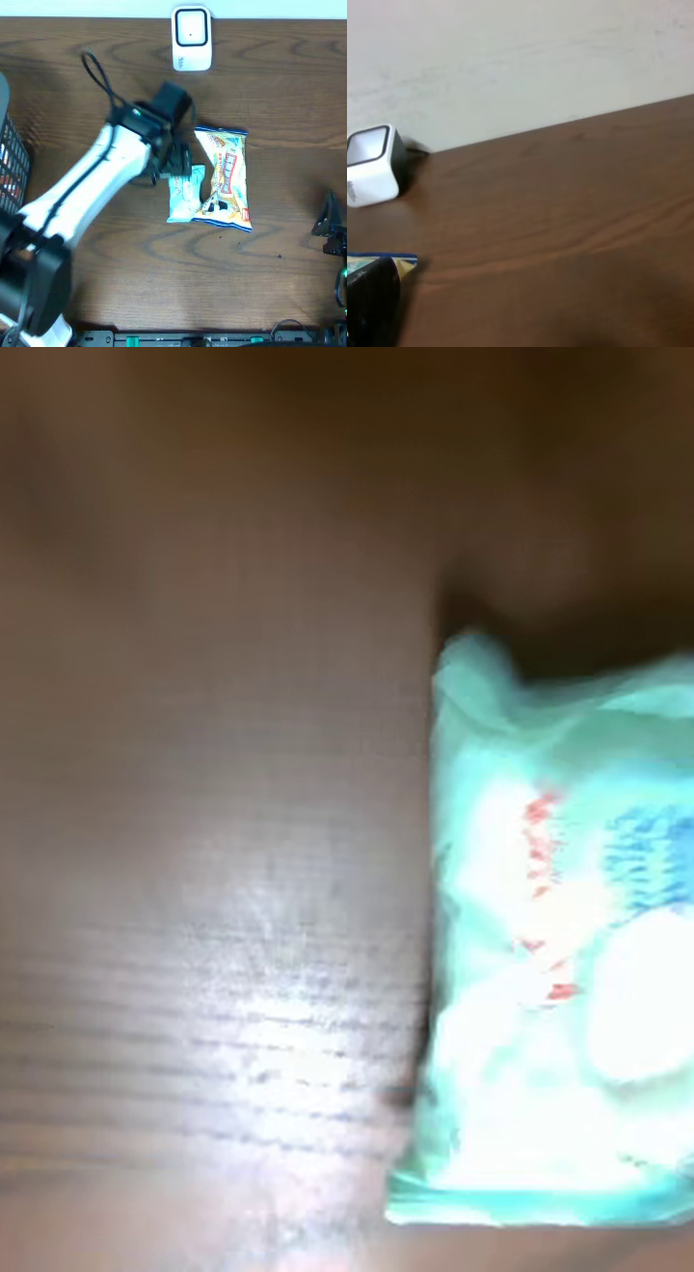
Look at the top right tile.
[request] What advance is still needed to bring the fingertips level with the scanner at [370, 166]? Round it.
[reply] 33 centimeters ahead.
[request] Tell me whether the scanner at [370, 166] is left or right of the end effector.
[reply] Left.
